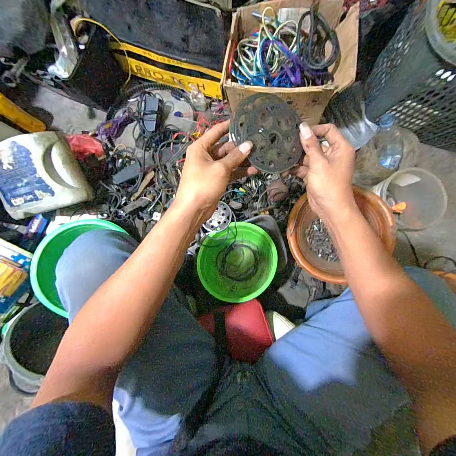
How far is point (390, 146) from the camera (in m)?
0.65
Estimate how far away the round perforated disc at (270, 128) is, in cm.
32.2
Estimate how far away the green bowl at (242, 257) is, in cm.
67.9
